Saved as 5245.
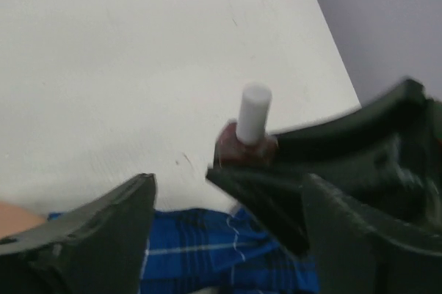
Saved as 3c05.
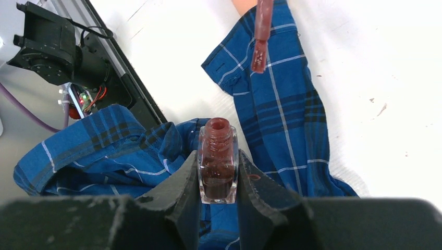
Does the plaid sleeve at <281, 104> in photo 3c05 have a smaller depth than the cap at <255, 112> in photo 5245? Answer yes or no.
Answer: no
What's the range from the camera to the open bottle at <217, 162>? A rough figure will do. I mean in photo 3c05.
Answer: 4 inches
